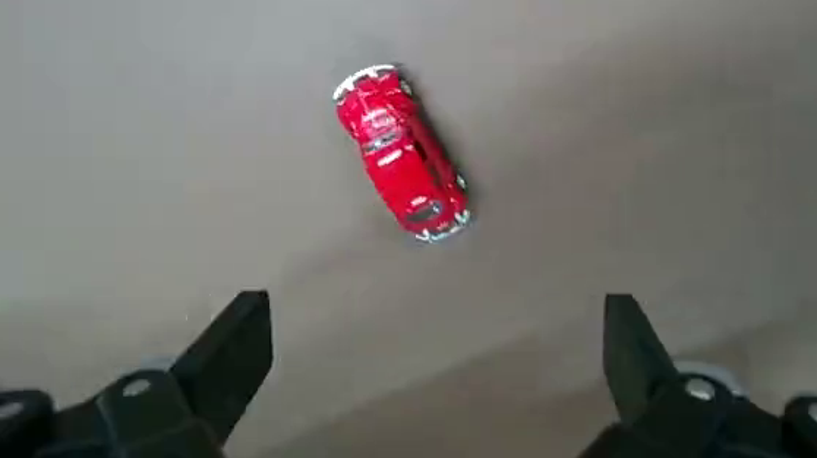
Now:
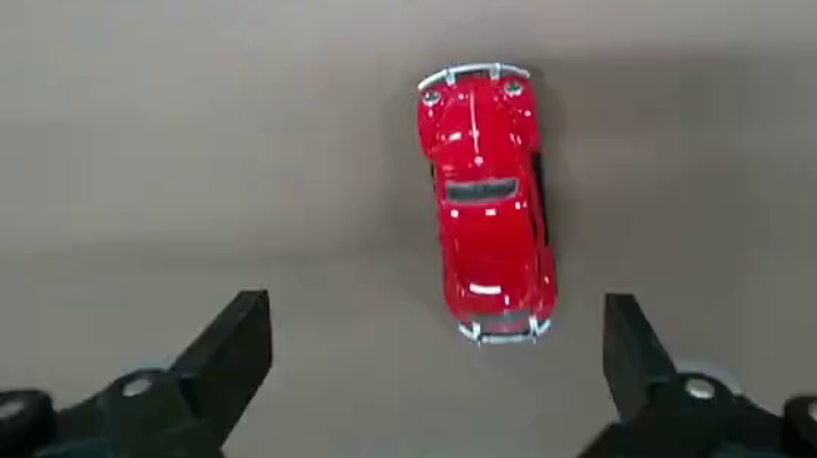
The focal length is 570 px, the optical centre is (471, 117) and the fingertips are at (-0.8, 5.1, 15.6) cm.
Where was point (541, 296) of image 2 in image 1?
[452, 197]
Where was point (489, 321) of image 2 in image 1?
[424, 222]
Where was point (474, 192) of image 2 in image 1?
[379, 144]
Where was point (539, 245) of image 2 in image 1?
[432, 162]
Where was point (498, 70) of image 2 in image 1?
[375, 70]
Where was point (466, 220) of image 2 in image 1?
[381, 162]
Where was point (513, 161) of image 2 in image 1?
[395, 118]
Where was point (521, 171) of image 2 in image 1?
[402, 123]
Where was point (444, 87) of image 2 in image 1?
[348, 92]
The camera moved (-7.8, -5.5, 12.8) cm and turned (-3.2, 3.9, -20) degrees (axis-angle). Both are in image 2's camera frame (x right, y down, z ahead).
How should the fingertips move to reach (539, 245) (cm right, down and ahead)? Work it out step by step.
Match in image 1: (432, 162)
Lens distortion: small
Without the rotation = (432, 162) rotated by (3.2, -3.9, 20) degrees = (386, 108)
Parallax in x = 386 - 539 = -153 px
Pixels from centre = 386 - 471 = -85 px
Depth = (focal length * move right - pixels from centre * move ahead) / parallax = (570 * (-7.8) - (-85) * 12.8) / (-153) = (-4446 - (-1088)) / (-153) = -3358 / (-153) = 21.9 cm
Right of the camera = (x - centre x) * depth / focal length = (539 - 471) * 21.9 / 570 = 2.6 cm
Down from the camera = (y - centre y) * depth / focal length = (245 - 117) * 21.9 / 570 = 4.9 cm
From the fingertips = (right, down, depth) - fingertips = (2.6, 4.9, 21.9) - (-0.8, 5.1, 15.6) = (3.4, -0.2, 6.3) cm
Between the fingers? no
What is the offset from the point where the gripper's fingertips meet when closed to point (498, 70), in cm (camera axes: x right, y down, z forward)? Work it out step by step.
Match in image 1: (375, 70)
Lens distortion: small
Without the rotation = (375, 70) rotated by (3.2, -3.9, 20) degrees = (362, 0)
Parallax in x = 362 - 498 = -136 px
Pixels from centre = 362 - 471 = -109 px
Depth = (focal length * move right - pixels from centre * move ahead) / parallax = (570 * (-7.8) - (-109) * 12.8) / (-136) = (-4446 - (-1395.2)) / (-136) = -3050.8 / (-136) = 22.4 cm
Right of the camera = (x - centre x) * depth / focal length = (498 - 471) * 22.4 / 570 = 1.1 cm
Down from the camera = (y - centre y) * depth / focal length = (70 - 117) * 22.4 / 570 = -1.8 cm
From the fingertips = (right, down, depth) - fingertips = (1.1, -1.8, 22.4) - (-0.8, 5.1, 15.6) = (1.9, -6.9, 6.8) cm
Between the fingers? no
